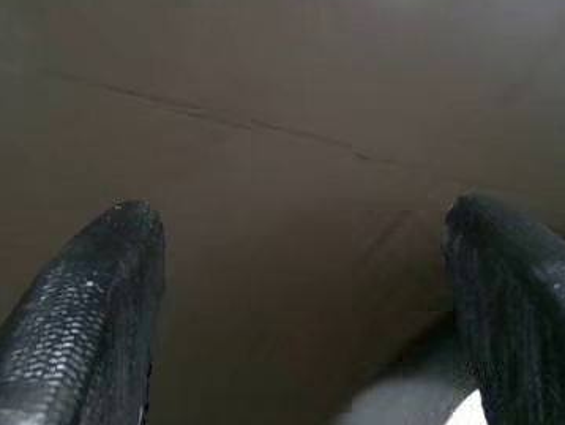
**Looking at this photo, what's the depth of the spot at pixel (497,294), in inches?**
3.3in.

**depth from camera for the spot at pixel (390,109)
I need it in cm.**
27.9cm.

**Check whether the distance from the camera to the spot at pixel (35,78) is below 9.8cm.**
No.

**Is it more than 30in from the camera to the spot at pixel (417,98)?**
No.

